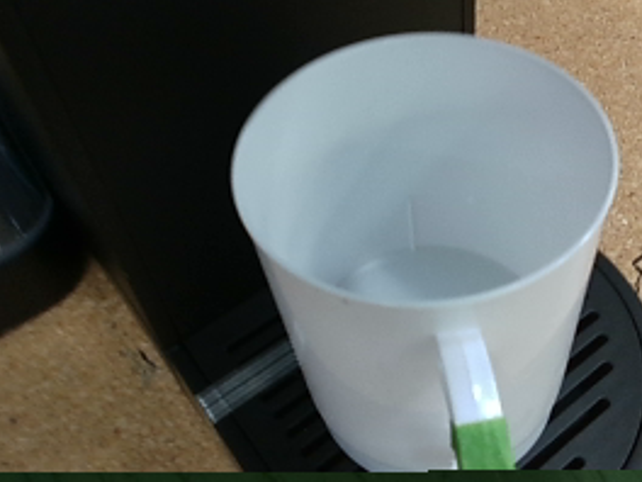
Question: what length is the cup at (x=431, y=191)
Answer: About 10.2 centimetres.

Question: Looking at the picture, what's the actual width of the cup at (x=431, y=191)?
Answer: About 6.7 centimetres.

Question: Give me the direct distance from the drip base grille at (x=618, y=373) to the cup at (x=431, y=191).
Answer: About 6.8 centimetres.

Question: Could you estimate how far the cup at (x=431, y=191) is from the camera?
Answer: About 19.8 centimetres.

